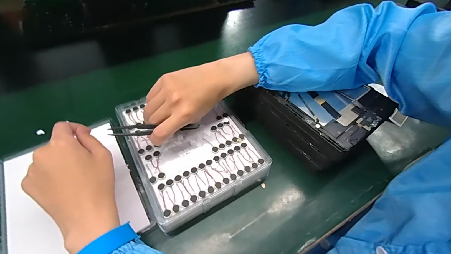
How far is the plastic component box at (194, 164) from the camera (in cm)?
34.8
